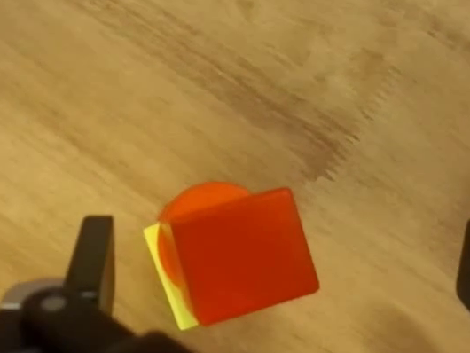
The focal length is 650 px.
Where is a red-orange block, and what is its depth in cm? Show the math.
Location: (234, 243)
Endpoints: (218, 198), (254, 310)
Apparent size = √((254 − 218)² + (310 − 198)²) = 118 px
Physical size ≈ 2.9 cm
Distance from the camera = focal length × physical size ÷ apparent size = 650 × 2.9 ÷ 118 = 16.0 cm
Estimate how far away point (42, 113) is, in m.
0.24
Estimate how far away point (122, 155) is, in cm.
24.6
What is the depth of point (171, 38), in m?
0.25
